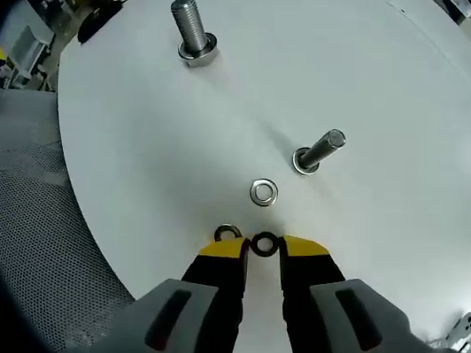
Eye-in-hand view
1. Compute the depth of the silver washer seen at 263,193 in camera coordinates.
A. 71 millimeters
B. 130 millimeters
B. 130 millimeters
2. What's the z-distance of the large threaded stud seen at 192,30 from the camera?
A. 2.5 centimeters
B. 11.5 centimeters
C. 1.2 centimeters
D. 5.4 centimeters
B. 11.5 centimeters
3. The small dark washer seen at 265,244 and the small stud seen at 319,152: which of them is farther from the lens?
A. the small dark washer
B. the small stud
A. the small dark washer
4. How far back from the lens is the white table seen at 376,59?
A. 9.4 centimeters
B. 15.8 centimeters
B. 15.8 centimeters
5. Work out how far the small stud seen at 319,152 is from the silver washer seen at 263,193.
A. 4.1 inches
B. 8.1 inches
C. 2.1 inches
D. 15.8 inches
C. 2.1 inches
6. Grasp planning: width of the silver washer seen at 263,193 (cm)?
1.9 centimeters
